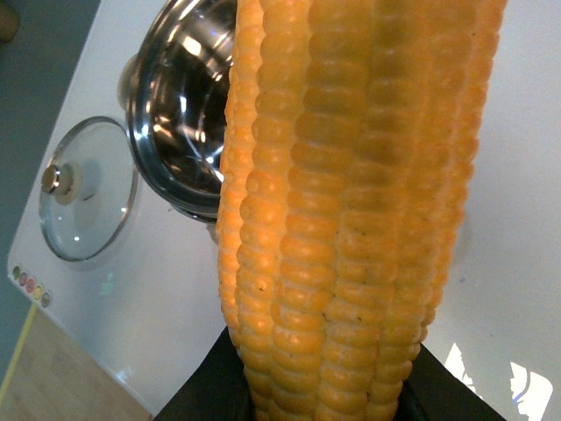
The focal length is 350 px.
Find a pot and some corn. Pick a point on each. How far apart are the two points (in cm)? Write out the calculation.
Pot: at (175, 106), depth ≈ 37.1 cm
Corn: at (351, 219), depth ≈ 5.8 cm
Gap in the image plane ≈ 17.0 cm
Depth gap = 37.1 - 5.8 = 31.3 cm
Distance = √(gap in the image plane² + depth gap²) = √(17.0² + 31.3²) = 35.6 cm
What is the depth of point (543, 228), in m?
0.281
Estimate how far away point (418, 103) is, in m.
0.057
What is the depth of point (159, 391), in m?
0.433
